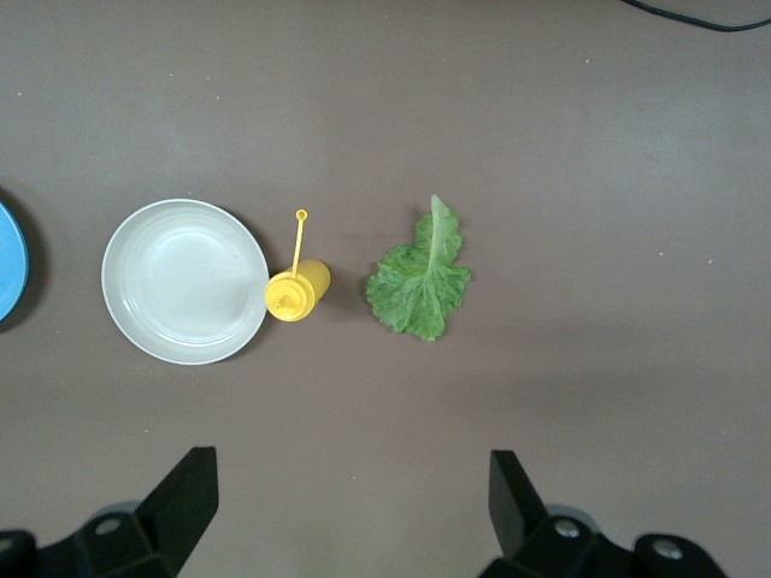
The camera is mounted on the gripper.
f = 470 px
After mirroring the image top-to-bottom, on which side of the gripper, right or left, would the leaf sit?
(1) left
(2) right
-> (2)
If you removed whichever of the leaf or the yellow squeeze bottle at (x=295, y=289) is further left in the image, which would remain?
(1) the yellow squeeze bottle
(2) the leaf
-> (2)
